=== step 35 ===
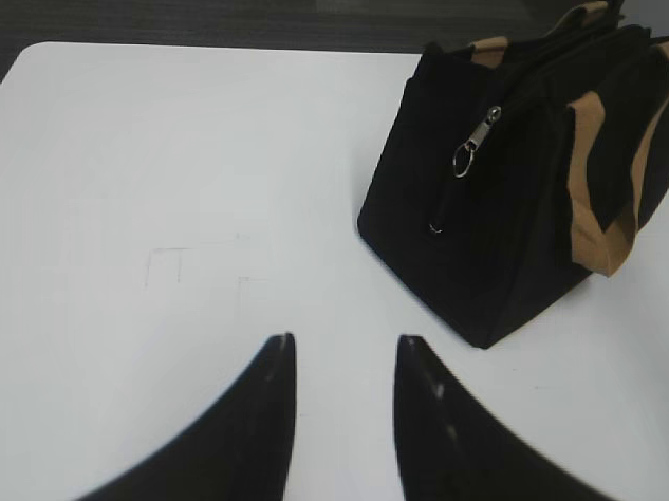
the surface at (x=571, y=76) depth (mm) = 287
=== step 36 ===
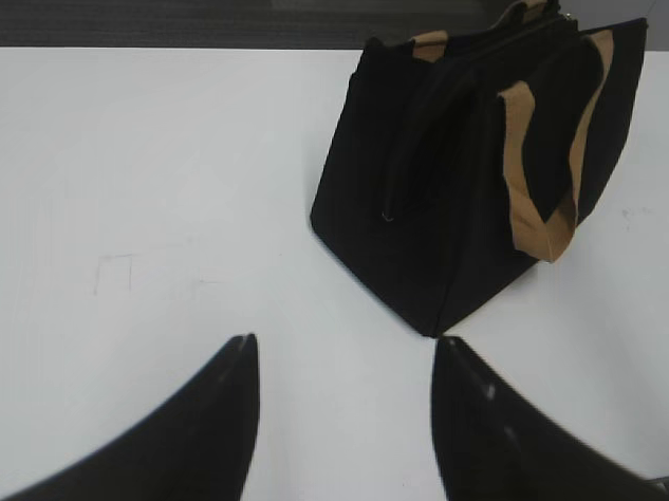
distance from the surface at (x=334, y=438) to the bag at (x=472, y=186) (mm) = 182
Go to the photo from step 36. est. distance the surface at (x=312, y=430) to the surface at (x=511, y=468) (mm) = 288
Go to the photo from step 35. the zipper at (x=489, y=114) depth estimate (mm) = 287
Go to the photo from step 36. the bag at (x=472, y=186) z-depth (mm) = 308
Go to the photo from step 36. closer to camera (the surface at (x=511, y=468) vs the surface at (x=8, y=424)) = surface at (x=511, y=468)
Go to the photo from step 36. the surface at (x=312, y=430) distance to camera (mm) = 343
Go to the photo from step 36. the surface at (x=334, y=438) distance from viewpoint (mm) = 340
